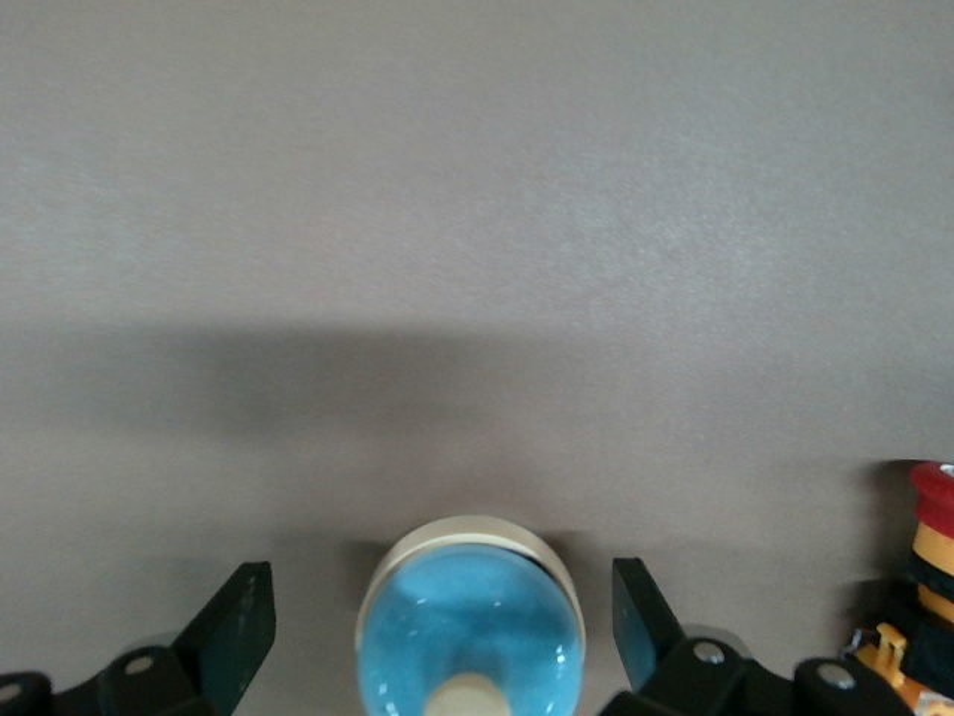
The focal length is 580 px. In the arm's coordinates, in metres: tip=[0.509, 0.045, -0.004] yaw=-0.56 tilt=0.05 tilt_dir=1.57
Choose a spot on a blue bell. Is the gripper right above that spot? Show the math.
Blue bell: at (470, 625)
Where the gripper would land: (442, 570)
Offset right in the picture: about 0.008 m
Offset up in the picture: about 0.002 m
Picture right, in the arm's axes = (cos(yaw), sin(yaw)) = (cos(-0.56), sin(-0.56)) = (0.847, -0.531)
Picture up, in the arm's axes = (-sin(yaw), cos(yaw)) = (0.531, 0.847)
Move = offset right * picture right + offset up * picture up = 0.008 * (0.847, -0.531) + 0.002 * (0.531, 0.847) = (0.008, -0.003) m
New position = tip + move = (0.509, 0.045) + (0.008, -0.003) = (0.517, 0.042) m
Distance to move = sqrt(0.008^2 + (-0.003)^2) = 0.009 m
Lined up (within 0.02 m)? 0.009 < 0.02, so yes
